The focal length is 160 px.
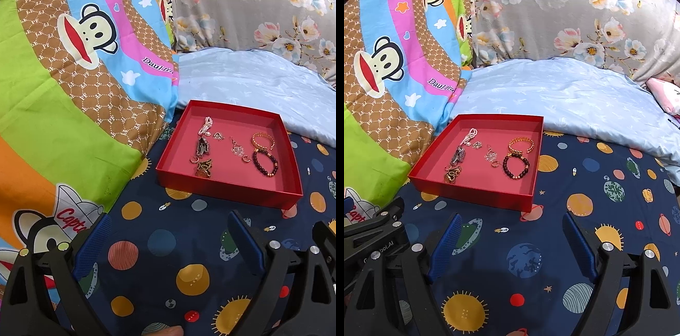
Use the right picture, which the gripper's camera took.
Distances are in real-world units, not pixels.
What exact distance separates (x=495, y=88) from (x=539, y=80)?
230 millimetres

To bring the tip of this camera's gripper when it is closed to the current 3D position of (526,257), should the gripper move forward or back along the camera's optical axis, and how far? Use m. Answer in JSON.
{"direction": "forward", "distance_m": 0.077}

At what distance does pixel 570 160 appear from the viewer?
33.9 cm

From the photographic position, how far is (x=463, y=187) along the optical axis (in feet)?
0.789

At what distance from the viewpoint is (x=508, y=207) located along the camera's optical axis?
0.255 m

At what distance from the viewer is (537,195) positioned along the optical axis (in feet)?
0.915

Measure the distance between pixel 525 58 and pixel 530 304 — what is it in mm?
1239

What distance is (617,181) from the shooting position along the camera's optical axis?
0.290 metres

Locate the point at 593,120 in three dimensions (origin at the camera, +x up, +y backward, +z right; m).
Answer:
(0.139, -0.400, 0.232)

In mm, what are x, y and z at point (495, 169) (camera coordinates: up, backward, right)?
(-2, -331, -34)

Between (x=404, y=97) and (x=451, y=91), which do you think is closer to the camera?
(x=404, y=97)

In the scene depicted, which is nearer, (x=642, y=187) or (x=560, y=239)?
(x=560, y=239)

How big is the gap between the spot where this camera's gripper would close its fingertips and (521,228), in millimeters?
121

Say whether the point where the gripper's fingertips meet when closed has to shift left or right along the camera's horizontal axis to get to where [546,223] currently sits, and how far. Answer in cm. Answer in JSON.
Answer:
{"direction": "right", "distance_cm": 5.4}

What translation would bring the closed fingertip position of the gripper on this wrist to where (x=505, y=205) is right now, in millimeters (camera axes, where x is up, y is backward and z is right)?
(-19, -124, -10)

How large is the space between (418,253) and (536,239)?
0.632 feet

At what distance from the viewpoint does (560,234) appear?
0.225 metres

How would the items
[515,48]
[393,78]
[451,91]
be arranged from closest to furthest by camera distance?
[393,78] → [451,91] → [515,48]

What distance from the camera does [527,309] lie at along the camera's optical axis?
14.9 cm

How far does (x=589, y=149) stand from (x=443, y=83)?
0.547 m

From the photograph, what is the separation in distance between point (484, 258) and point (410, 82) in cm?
56.3

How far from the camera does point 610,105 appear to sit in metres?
0.489

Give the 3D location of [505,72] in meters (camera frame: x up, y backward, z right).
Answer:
(0.524, -0.762, -0.037)

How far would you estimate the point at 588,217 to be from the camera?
241mm

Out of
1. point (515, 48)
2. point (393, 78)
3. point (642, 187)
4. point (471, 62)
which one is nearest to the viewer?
point (642, 187)

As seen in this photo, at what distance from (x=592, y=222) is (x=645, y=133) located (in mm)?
381
